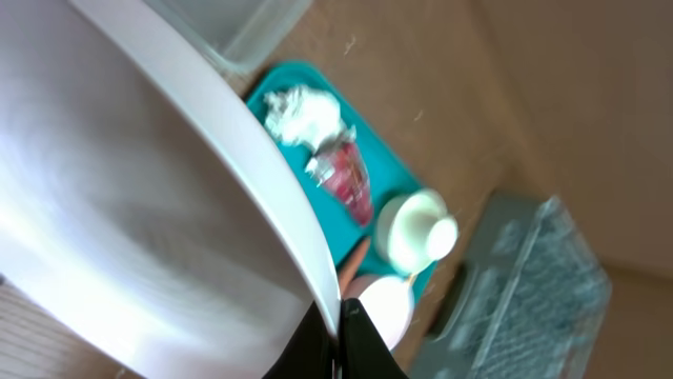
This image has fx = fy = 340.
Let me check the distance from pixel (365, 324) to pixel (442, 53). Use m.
Approximately 0.556 meters.
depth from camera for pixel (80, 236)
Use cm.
Approximately 12.7 centimeters.
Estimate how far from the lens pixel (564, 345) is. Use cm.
Approximately 82.2 centimeters.
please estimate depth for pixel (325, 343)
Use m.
Approximately 0.069 meters.
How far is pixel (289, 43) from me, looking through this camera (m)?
Approximately 0.394 meters.
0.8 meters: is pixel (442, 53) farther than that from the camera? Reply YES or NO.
NO.
